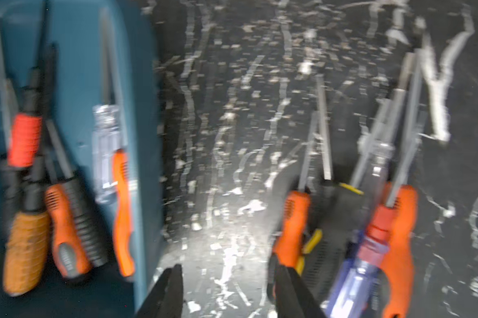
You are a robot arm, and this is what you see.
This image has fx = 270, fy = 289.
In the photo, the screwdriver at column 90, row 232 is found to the left of the gripper.
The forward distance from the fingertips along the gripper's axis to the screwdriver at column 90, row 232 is 10.3 cm.
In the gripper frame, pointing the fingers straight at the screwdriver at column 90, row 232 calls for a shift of 11.8 cm left and 8.9 cm down.
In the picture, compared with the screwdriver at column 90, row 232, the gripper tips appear lower.
